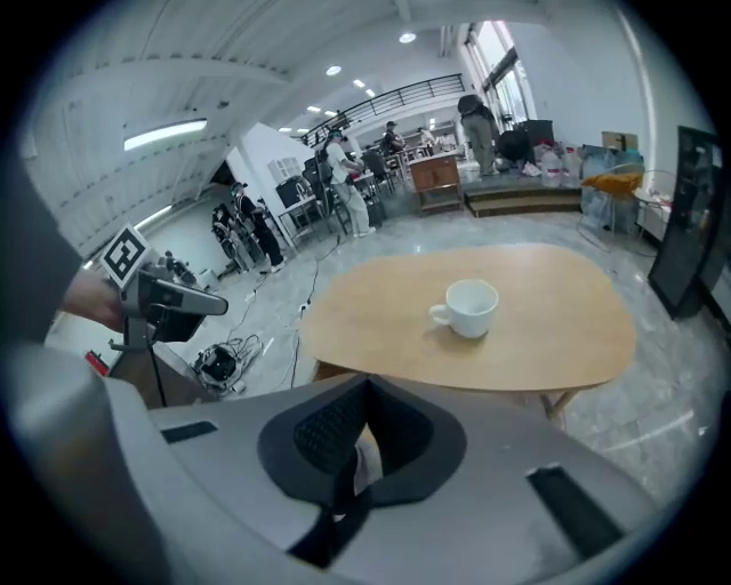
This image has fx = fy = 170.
Could you estimate how far the white cup located at (468, 305) is from the camera? Report lengths in meters.
Answer: I'd estimate 0.35 metres.
Of the spot at (454, 315) and the spot at (479, 177), is the latter farther from the camera? Write 1 for yes and 0 for no.
Answer: 1
Identify whichever of the spot at (302, 243) and the spot at (340, 195) lies farther from the camera.
Answer: It would be the spot at (302, 243).
